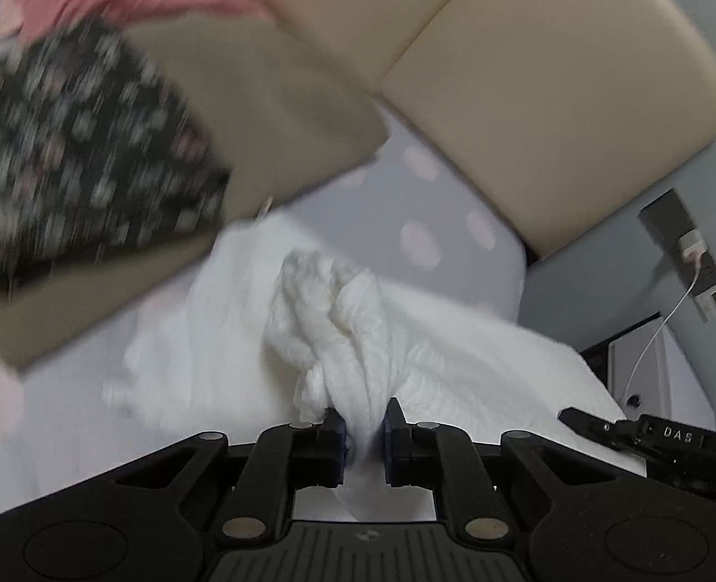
### What's the as-the-crow-flies distance from the point at (x=695, y=337) to the point at (x=456, y=292)?
a. 675 mm b. 1157 mm
a

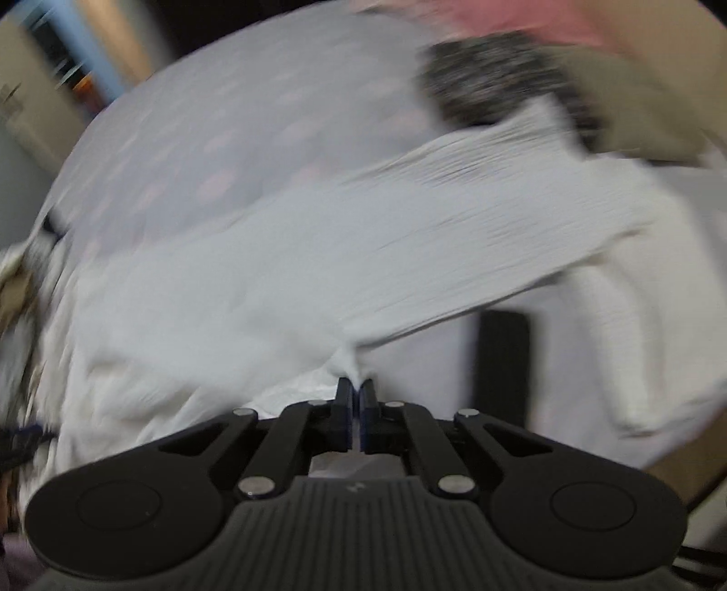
### What's the as-the-crow-flies distance from the point at (x=111, y=364) to the point at (x=521, y=178)?
a. 1252 mm b. 570 mm
b

